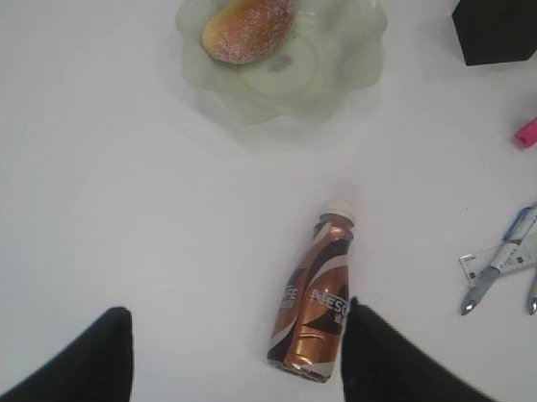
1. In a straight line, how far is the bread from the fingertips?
43.0 centimeters
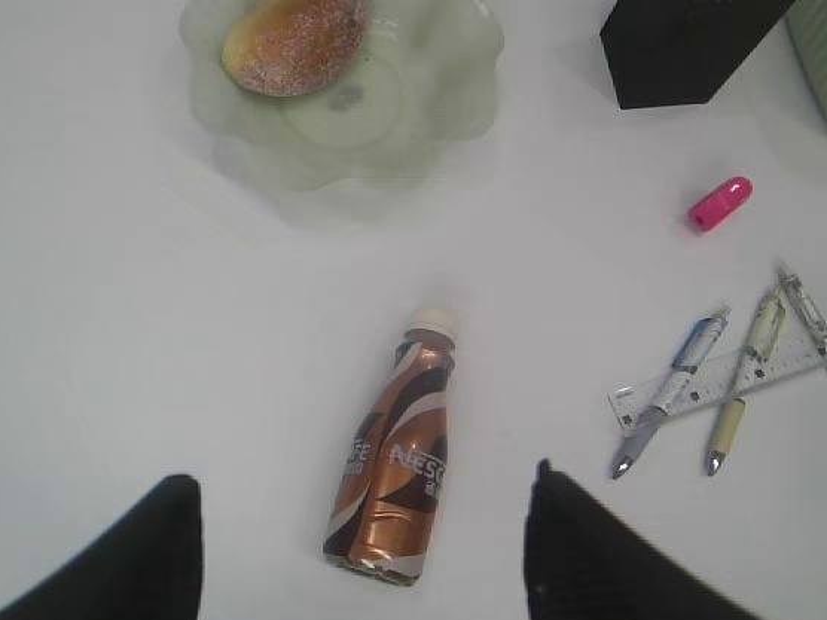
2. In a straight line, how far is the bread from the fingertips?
43.0 centimeters
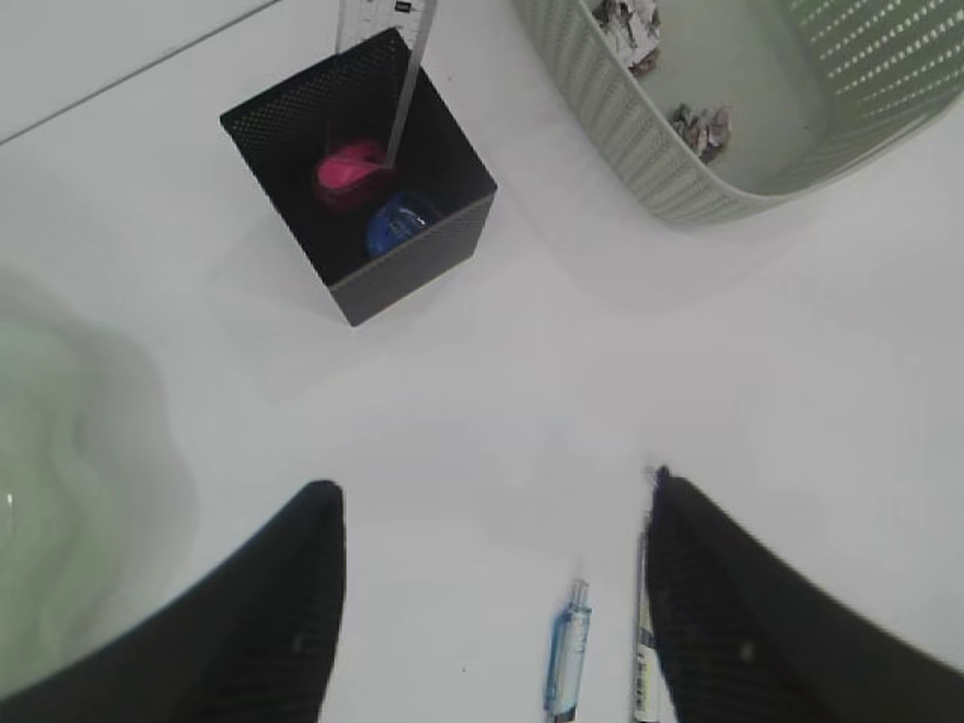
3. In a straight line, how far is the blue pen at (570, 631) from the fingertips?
25.7 centimeters
